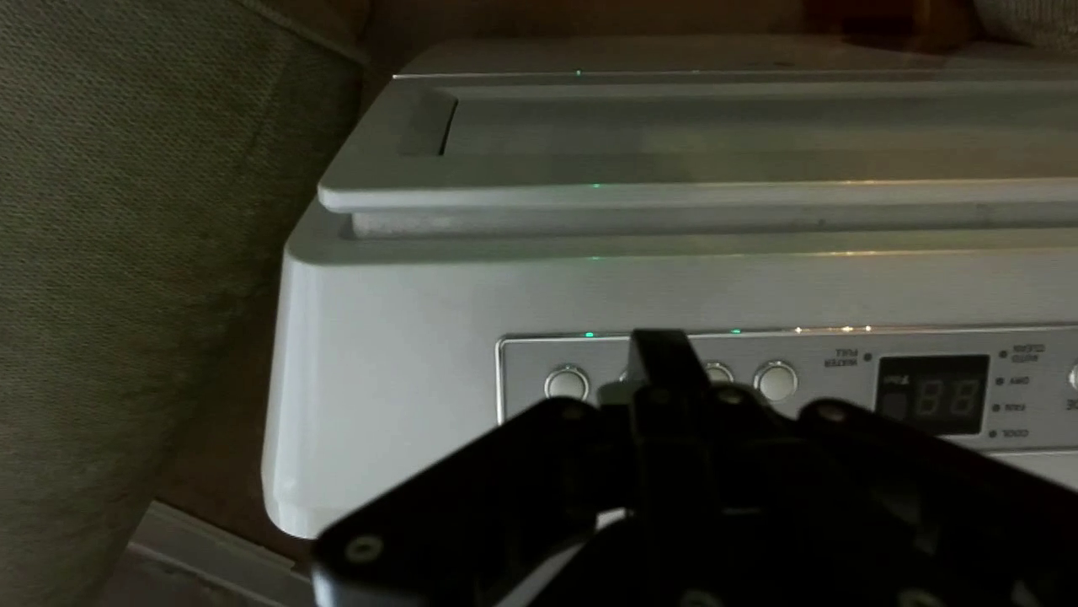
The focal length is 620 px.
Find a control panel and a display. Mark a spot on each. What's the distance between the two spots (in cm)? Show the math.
Control panel: pixel (816, 370), depth ≈ 21.1 cm
Display: pixel (933, 394), depth ≈ 21.5 cm
Gap across the image ≈ 4.3 cm
Depth gap = 21.5 - 21.1 = 0.4 cm
Straight-line distance = √(gap across the image² + depth gap²) = √(4.3² + 0.4²) = 4.3 cm
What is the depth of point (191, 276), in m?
0.357
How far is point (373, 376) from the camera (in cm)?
20.8
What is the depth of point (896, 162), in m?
0.222
